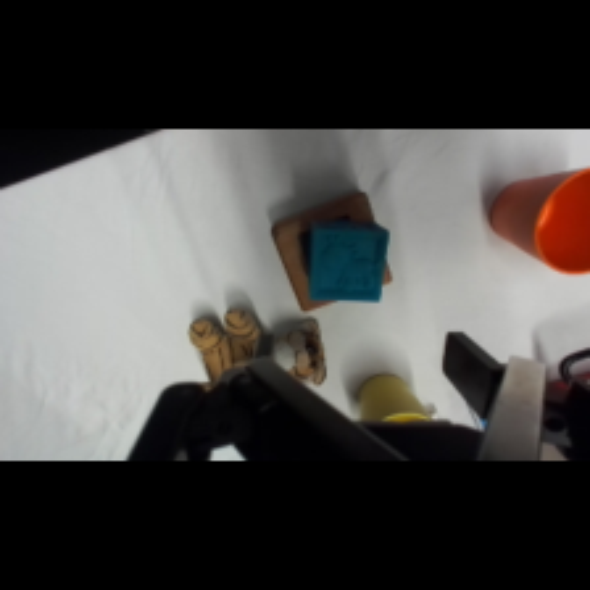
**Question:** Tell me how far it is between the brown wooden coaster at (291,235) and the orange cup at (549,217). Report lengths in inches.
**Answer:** Estimated: 9.5 inches.

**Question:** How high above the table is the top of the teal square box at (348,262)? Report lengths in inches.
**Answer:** It reaches 3.1 inches.

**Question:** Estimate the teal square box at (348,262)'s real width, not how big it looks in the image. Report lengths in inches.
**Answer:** Approximately 2.2 inches.

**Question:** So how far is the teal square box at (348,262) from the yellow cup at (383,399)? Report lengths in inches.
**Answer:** roughly 6.1 inches

